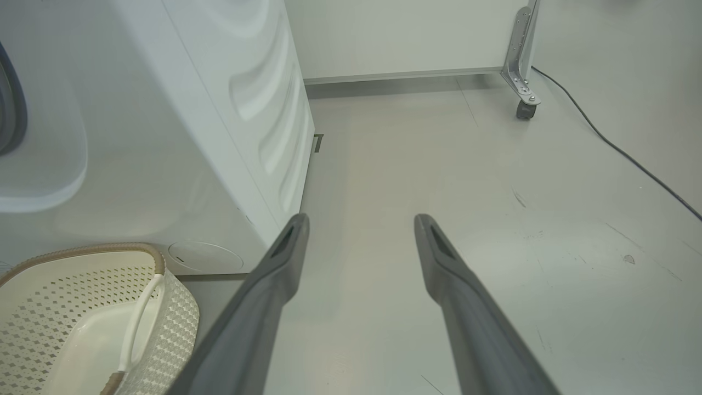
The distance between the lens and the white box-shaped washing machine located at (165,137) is 245mm.
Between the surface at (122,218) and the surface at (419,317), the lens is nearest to the surface at (122,218).
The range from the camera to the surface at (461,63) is 753mm.
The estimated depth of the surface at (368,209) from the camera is 563mm.
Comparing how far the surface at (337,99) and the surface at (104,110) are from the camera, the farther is the surface at (337,99).
